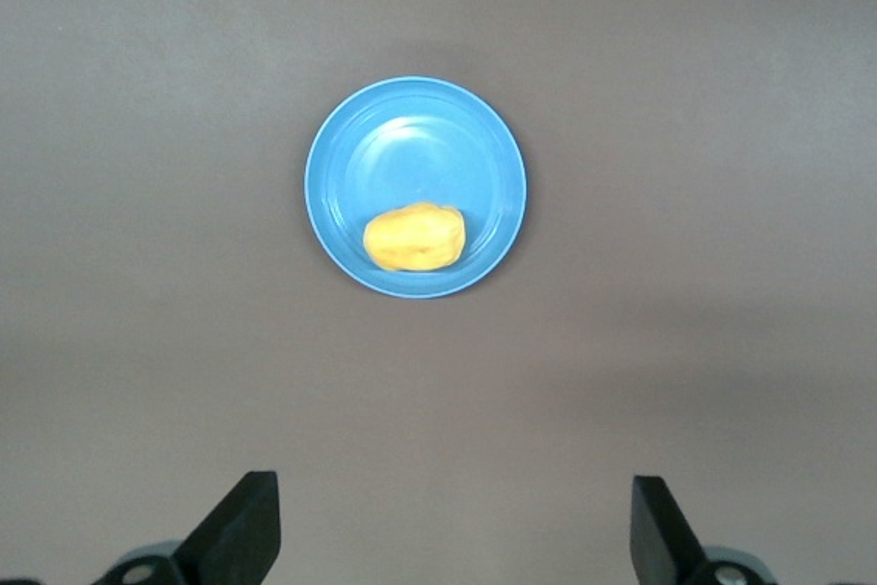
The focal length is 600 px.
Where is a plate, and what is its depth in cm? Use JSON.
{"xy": [412, 138], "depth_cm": 54.9}
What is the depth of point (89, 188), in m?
0.55
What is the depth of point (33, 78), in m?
0.53
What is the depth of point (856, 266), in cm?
58.9
